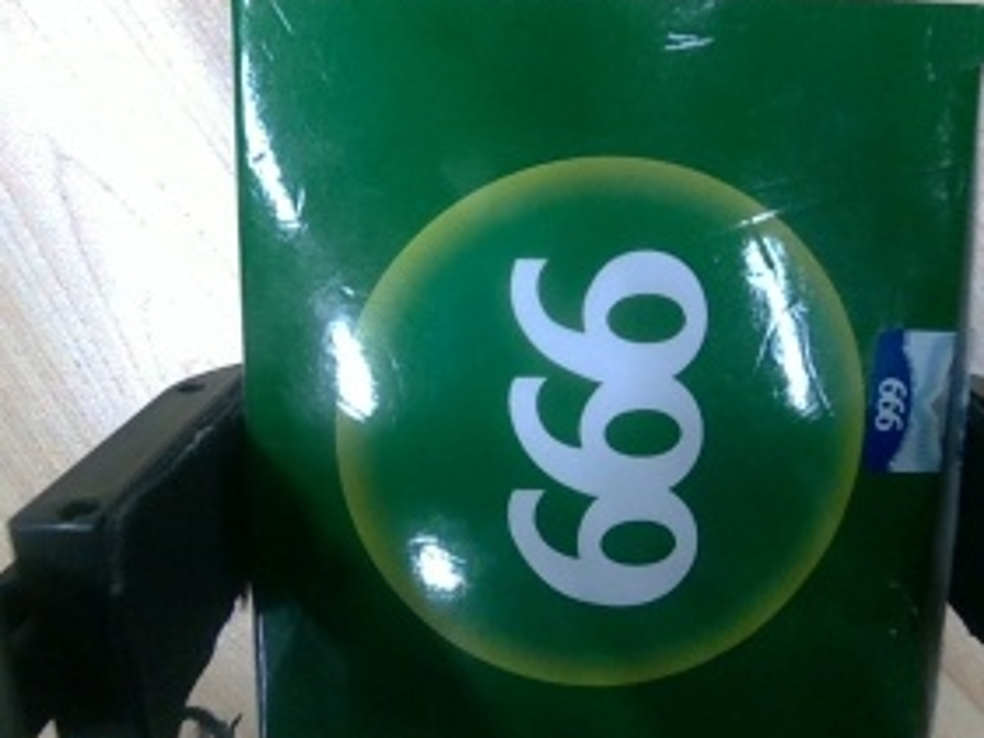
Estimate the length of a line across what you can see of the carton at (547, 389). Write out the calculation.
True size: about 7.5 cm
Edge pixels: (246, 389), (961, 389)
Size in pixels = 961 - 246 = 715 px
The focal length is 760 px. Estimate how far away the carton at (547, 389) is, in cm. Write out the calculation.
Distance from the camera = focal length * true size / size in pixels = 760 * 7.5 / 715 = 8.0 cm
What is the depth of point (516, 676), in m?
0.081
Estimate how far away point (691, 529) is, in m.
0.079
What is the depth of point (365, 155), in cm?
7.3
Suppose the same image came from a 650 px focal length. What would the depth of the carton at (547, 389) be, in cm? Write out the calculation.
Distance from the camera = focal length * true size / size in pixels = 650 * 7.5 / 715 = 6.8 cm
